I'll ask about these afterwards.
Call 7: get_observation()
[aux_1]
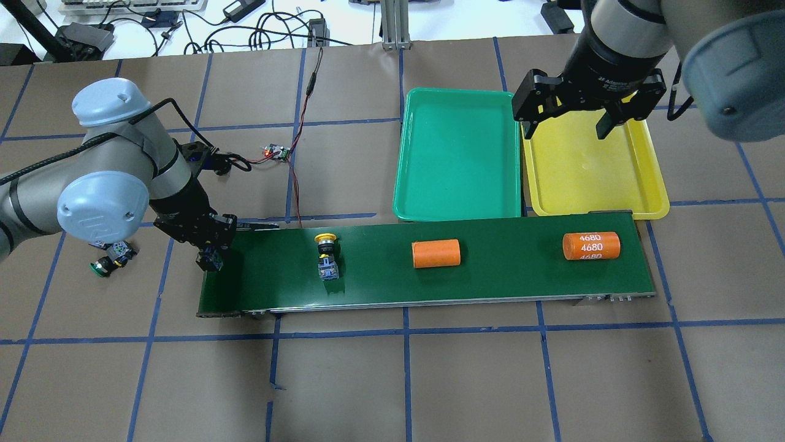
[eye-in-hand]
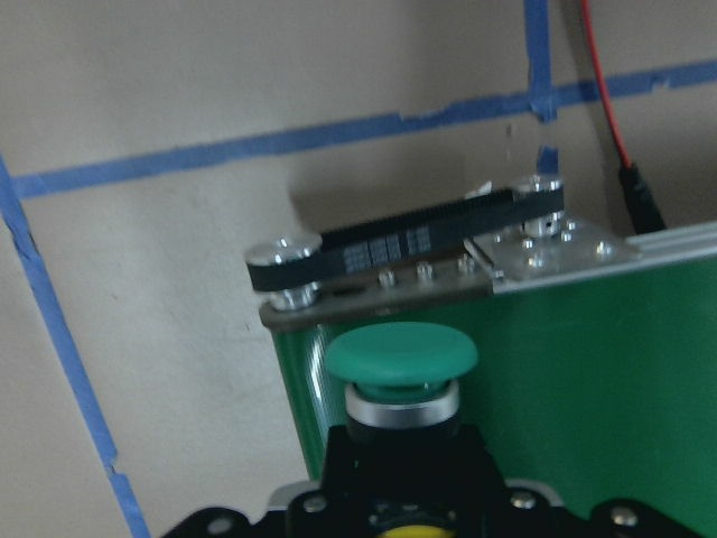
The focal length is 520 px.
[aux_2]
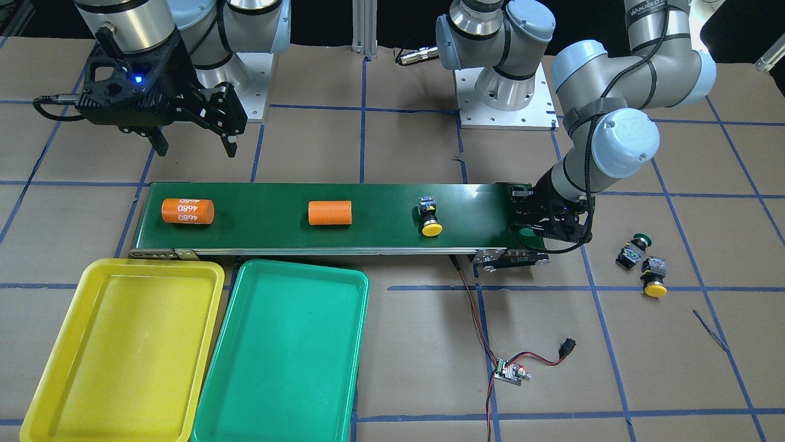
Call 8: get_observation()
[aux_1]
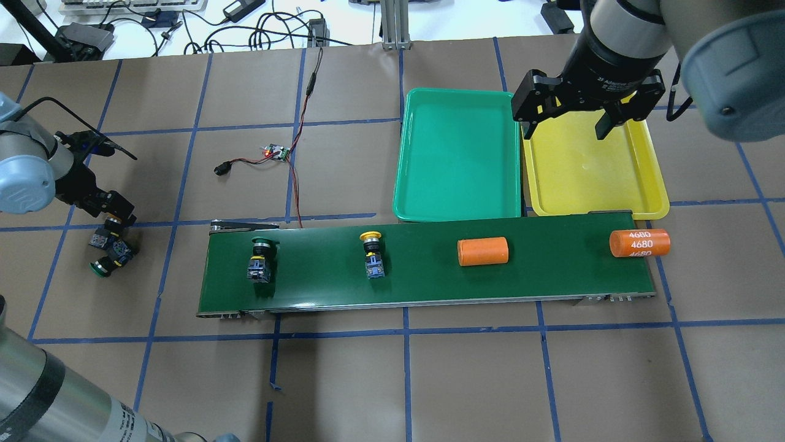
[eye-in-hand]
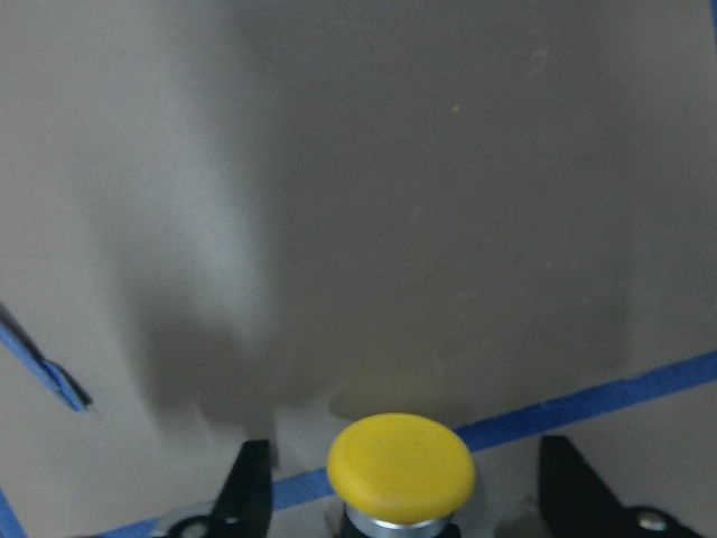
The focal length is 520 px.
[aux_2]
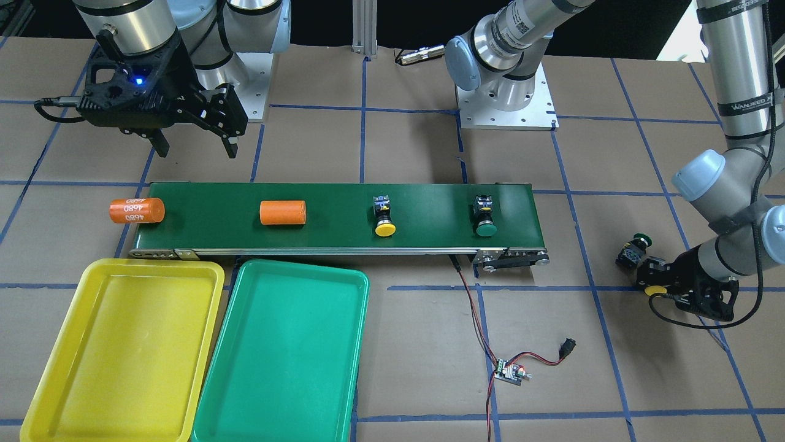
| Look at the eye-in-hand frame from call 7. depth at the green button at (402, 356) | 14.1 cm |
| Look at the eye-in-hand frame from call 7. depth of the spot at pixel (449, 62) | 22.0 cm |
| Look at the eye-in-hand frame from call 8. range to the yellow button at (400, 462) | 13.4 cm |
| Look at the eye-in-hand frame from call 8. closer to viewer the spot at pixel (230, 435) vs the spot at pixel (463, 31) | The spot at pixel (463, 31) |
